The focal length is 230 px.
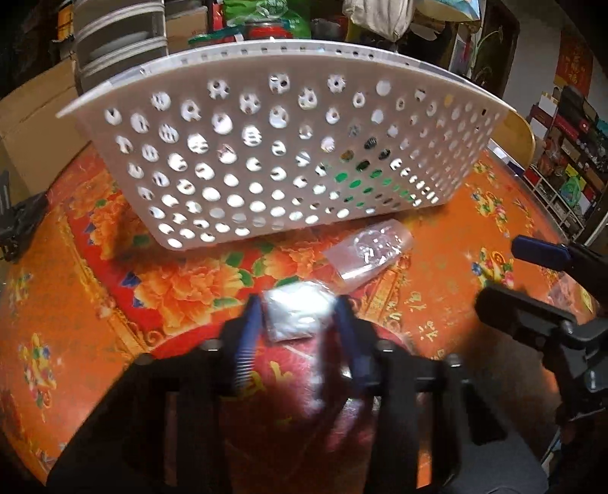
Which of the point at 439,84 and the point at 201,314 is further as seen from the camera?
the point at 201,314

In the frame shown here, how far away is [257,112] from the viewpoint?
8.0cm

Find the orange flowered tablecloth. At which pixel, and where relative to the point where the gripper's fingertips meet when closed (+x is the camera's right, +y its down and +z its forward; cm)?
(448, 243), offset (13.2, -3.3, 4.4)

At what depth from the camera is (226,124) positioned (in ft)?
0.27

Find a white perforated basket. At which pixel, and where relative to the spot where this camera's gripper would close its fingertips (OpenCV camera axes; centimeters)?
(281, 148), offset (-0.7, -7.6, -3.3)

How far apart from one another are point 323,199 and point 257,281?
0.07m

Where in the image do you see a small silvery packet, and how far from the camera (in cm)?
(295, 314), 10.8 cm

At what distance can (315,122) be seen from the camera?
0.09 meters

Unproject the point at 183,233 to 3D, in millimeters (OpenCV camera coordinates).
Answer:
(-68, -5, 129)

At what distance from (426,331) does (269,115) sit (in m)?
0.15

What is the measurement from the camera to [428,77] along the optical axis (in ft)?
0.24

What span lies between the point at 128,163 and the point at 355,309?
0.15 m

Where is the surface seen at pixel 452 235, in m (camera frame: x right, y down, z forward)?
(0.141, -0.006, 0.181)

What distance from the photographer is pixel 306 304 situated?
0.361ft

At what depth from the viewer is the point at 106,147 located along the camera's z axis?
70 mm

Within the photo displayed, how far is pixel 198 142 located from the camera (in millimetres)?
84

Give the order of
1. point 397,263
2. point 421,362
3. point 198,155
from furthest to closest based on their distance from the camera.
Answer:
point 397,263
point 198,155
point 421,362

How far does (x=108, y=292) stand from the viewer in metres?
0.13

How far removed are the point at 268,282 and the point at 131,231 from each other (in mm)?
132

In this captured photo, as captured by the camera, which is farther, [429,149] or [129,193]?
[429,149]

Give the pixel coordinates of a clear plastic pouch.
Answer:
(371, 255)
